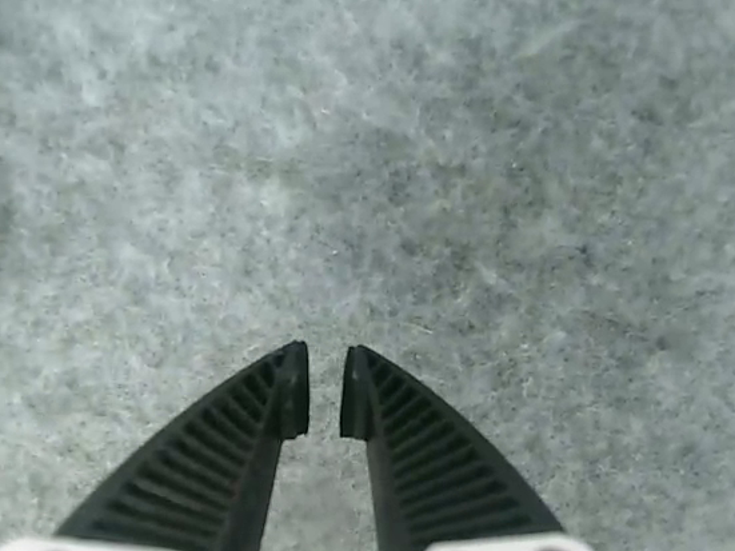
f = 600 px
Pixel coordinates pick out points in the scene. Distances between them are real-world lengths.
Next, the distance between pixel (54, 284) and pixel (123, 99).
roughly 48 mm
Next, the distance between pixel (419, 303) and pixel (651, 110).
roughly 71 mm
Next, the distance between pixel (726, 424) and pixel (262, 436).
roughly 123 mm
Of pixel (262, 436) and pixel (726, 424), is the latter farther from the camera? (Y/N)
Y
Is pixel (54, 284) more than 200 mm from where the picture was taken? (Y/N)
N
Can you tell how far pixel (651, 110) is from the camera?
roughly 141 mm
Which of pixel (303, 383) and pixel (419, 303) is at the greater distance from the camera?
pixel (419, 303)
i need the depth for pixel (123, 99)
roughly 139 mm
